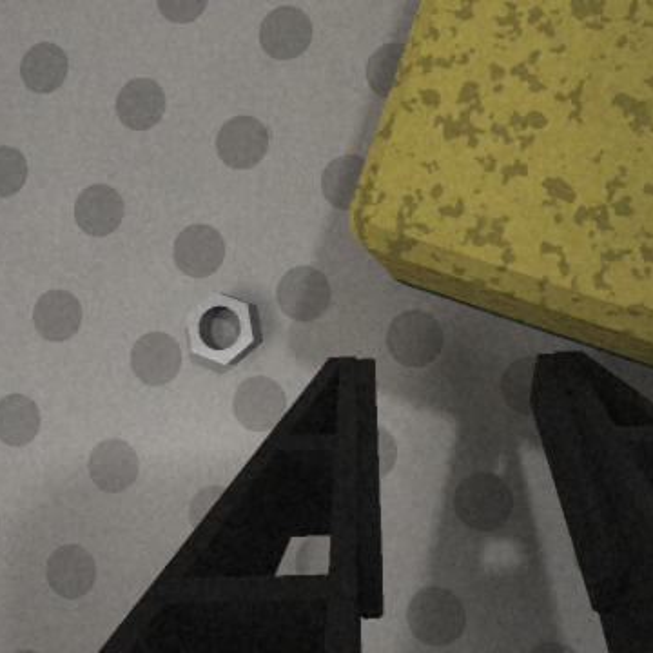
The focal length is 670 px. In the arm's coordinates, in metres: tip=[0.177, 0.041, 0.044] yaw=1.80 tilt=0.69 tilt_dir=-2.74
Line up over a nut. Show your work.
Nut: pixel (205, 323)
Going straight down, the gripper lands at: (455, 373)
Gap right in the image ≈ -0.038 m
Gap up in the image ≈ 0.009 m
Image right, in the arm's axes = (cos(yaw), sin(yaw)) = (cos(1.80), sin(1.80)) = (-0.227, 0.974)
Image up, in the arm's axes = (-sin(yaw), cos(yaw)) = (-0.974, -0.227)
Move = gap right · image right + gap up · image up = -0.038 · (-0.227, 0.974) + 0.009 · (-0.974, -0.227) = (0.000, -0.039) m
New position = tip + move = (0.177, 0.041) + (0.000, -0.039) = (0.177, 0.002) m
Length of the move = √(0.000² + (-0.039)²) = 0.039 m
Lined up already (within 0.02 m)? 0.039 ≥ 0.02, so no
